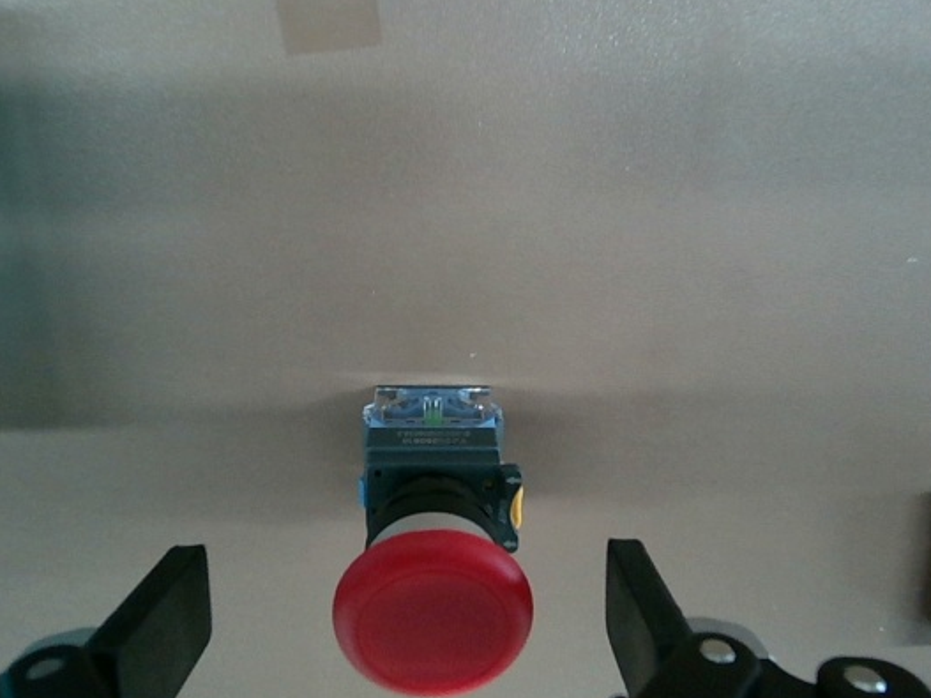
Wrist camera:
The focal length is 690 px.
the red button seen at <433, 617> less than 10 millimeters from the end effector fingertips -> No.
